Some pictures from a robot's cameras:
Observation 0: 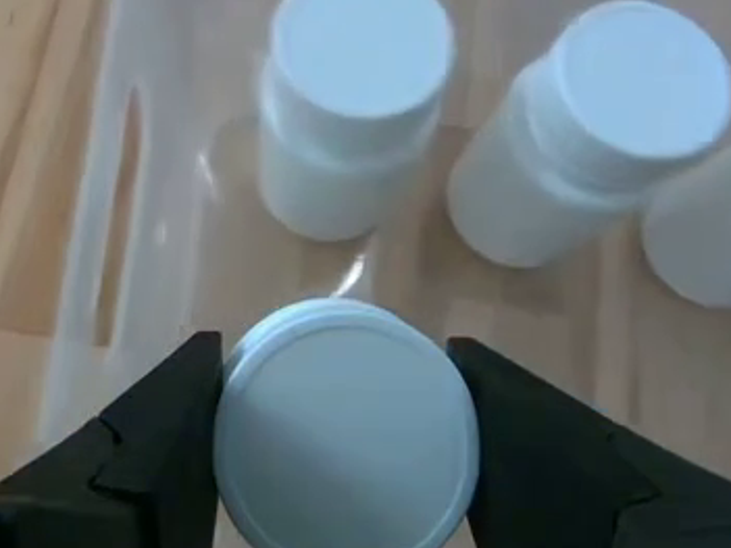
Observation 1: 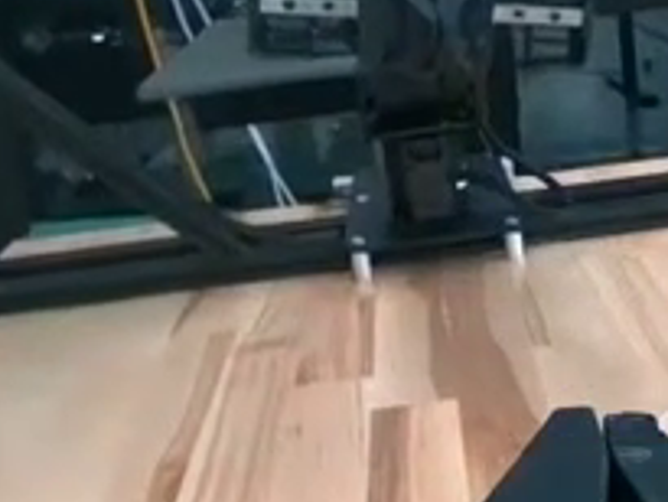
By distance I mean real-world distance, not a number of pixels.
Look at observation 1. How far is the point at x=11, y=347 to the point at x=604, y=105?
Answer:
119.9 inches
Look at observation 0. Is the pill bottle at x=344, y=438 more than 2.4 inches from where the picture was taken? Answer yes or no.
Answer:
yes
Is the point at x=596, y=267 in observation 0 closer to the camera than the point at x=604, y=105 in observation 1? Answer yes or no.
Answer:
yes
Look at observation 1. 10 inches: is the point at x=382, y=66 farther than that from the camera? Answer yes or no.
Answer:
yes
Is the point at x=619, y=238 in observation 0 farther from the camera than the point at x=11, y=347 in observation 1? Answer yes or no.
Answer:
no
